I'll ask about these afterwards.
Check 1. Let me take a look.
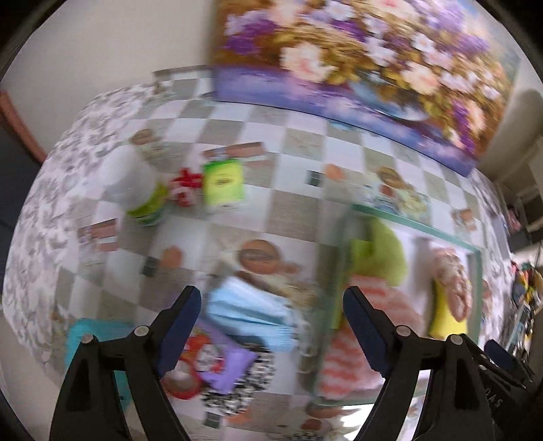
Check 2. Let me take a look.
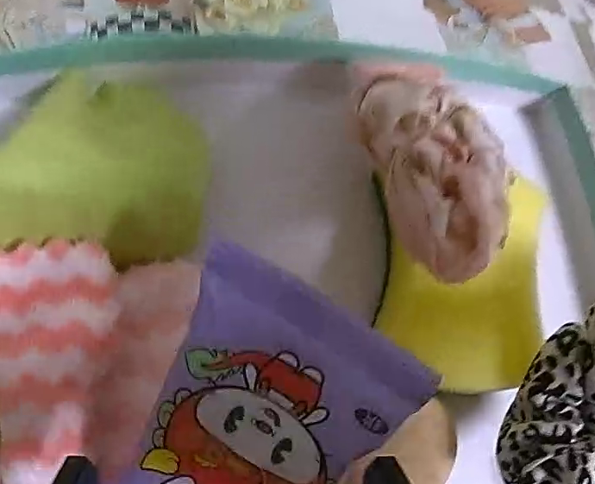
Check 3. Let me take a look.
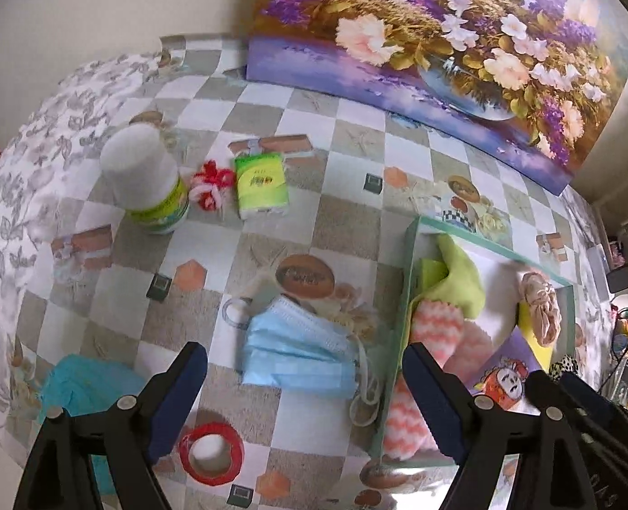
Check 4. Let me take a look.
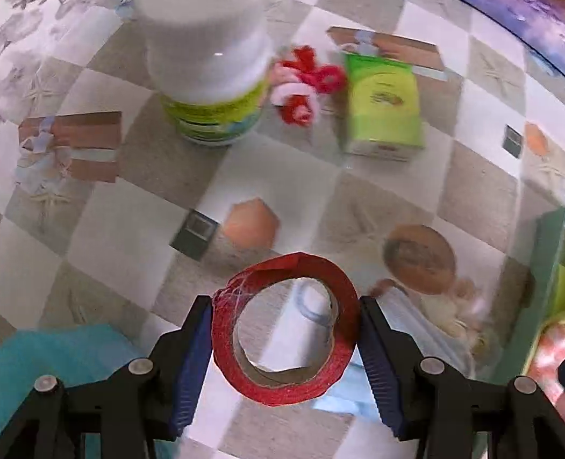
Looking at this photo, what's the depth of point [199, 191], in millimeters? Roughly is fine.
It's 186 millimetres away.
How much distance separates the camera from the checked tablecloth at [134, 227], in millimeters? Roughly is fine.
That's 179 millimetres.
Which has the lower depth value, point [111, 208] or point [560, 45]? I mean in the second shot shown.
Pretty sure it's point [111, 208].
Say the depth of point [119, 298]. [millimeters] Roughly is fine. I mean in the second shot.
That's 159 millimetres.
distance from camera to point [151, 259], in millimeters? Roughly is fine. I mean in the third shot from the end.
I'd say 175 millimetres.
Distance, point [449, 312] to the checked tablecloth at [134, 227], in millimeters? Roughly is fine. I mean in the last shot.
The distance is about 199 millimetres.
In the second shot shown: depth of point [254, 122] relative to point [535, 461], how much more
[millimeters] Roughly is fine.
About 52 millimetres.
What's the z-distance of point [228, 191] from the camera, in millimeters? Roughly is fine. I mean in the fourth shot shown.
Roughly 187 millimetres from the viewpoint.
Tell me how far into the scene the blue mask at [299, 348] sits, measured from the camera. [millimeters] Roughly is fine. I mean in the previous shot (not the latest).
Close to 206 millimetres.
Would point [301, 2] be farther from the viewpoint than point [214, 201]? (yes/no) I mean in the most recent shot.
Yes.
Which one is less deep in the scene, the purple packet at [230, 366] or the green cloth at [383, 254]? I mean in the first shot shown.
That's the purple packet.
